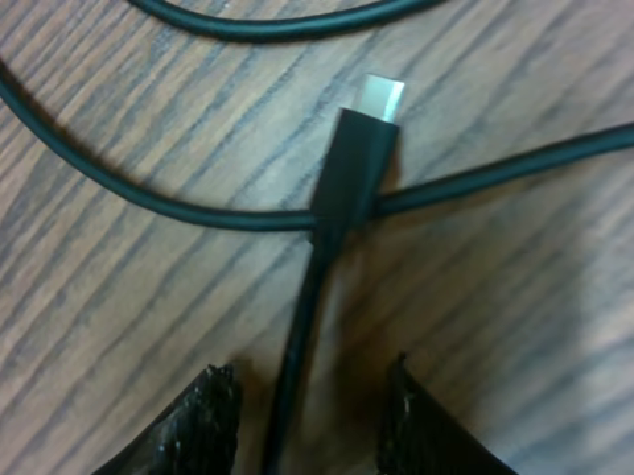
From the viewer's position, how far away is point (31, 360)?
11.6cm

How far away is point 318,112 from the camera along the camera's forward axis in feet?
0.34

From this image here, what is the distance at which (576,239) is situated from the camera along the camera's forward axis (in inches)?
3.73

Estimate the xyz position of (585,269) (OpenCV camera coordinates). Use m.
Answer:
(0.060, 0.007, 0.094)

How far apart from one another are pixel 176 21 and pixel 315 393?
3.86 inches

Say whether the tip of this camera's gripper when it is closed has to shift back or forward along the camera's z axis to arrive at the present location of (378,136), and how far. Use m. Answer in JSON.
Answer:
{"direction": "back", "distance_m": 0.019}

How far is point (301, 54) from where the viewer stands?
0.339 ft

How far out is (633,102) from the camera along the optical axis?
3.64 inches

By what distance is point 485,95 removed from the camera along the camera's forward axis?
9.7 cm

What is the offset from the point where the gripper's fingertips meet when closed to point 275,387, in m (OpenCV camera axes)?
(-0.010, 0.002, 0.010)

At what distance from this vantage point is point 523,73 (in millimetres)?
96

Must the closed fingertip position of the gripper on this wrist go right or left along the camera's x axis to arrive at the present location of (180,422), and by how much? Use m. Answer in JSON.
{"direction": "left", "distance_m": 0.021}

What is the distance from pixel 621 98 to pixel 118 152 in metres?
0.12

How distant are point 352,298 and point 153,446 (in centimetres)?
5.4

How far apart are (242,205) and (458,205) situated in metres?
0.05

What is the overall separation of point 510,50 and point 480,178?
1.26 inches

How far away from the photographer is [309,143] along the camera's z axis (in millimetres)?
103

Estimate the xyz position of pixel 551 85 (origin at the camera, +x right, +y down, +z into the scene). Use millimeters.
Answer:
(52, -34, 95)

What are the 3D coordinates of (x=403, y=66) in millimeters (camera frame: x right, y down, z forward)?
(20, -40, 100)

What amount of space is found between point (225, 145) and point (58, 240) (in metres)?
0.05

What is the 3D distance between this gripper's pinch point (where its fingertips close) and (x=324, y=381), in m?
0.009

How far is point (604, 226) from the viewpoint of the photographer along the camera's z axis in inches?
3.69
